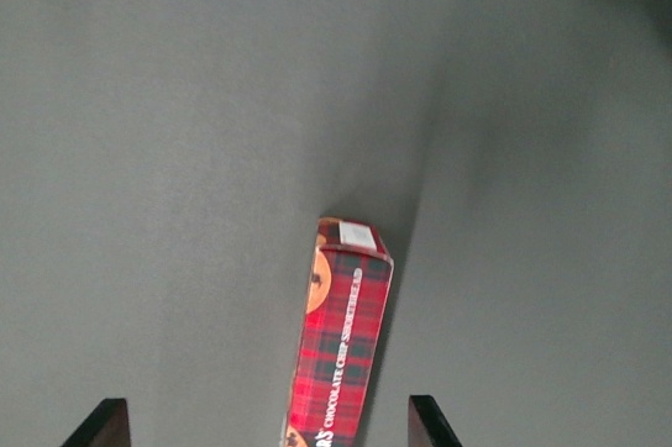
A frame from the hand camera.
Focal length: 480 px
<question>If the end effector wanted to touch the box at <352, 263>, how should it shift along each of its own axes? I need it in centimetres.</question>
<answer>The box at <352, 263> is 3.9 cm to the right, 3.0 cm up and 8.2 cm forward.</answer>
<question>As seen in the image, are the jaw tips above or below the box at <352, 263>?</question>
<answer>The jaw tips appear below the box at <352, 263> in the image.</answer>
